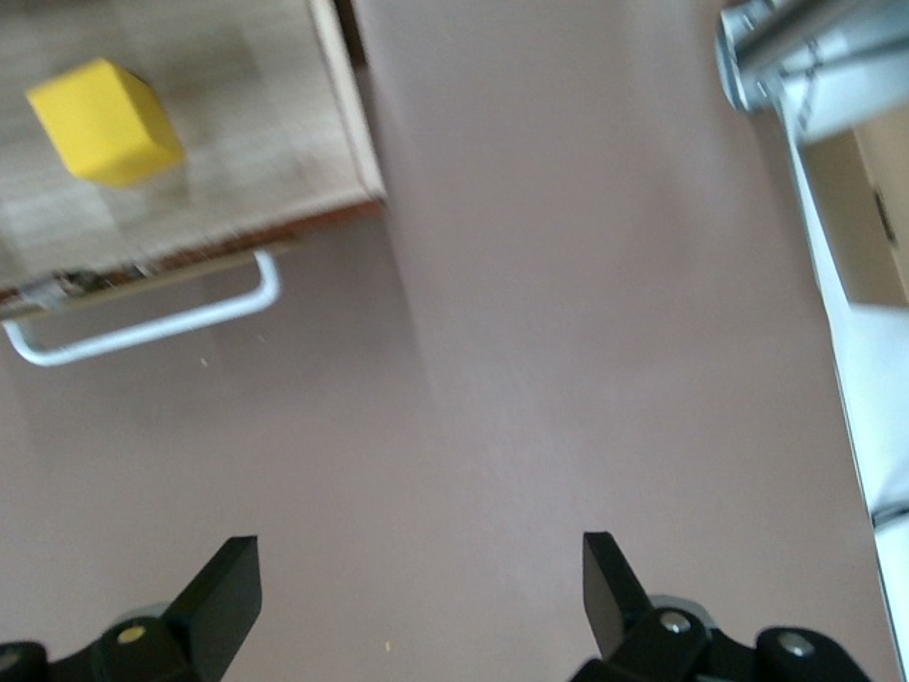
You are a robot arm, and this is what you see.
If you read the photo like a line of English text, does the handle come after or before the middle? before
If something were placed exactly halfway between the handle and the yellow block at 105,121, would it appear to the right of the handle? no
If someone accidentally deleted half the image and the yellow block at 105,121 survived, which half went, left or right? right
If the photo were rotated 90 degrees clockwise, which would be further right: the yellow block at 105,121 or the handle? the yellow block
